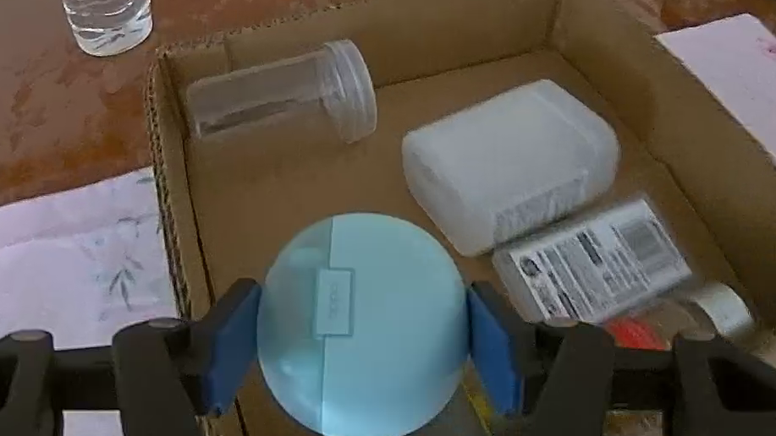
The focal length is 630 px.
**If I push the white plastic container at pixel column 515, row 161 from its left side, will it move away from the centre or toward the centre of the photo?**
Away from the centre

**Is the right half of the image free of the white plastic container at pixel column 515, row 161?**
No

